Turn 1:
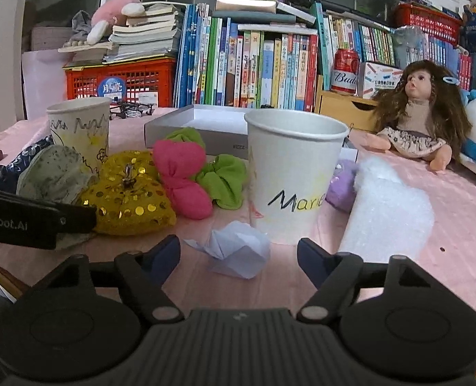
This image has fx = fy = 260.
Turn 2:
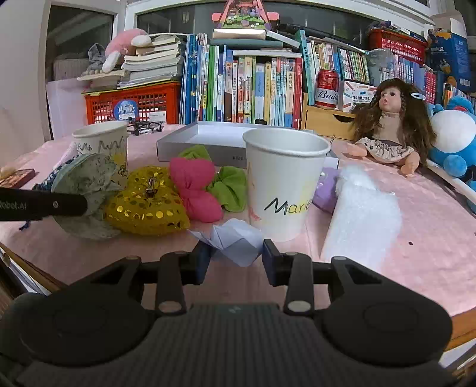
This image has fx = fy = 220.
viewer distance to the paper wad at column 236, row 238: 13 cm
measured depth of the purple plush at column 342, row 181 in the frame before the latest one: 24 cm
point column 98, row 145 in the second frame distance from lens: 21 cm
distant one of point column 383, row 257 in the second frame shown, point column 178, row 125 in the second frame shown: Point column 178, row 125 in the second frame shown
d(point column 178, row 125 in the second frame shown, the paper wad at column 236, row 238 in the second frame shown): 57 cm
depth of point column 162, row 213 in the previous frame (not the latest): 18 cm
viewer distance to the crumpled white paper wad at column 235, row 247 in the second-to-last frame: 15 cm
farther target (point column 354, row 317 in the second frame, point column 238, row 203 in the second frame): Point column 238, row 203 in the second frame
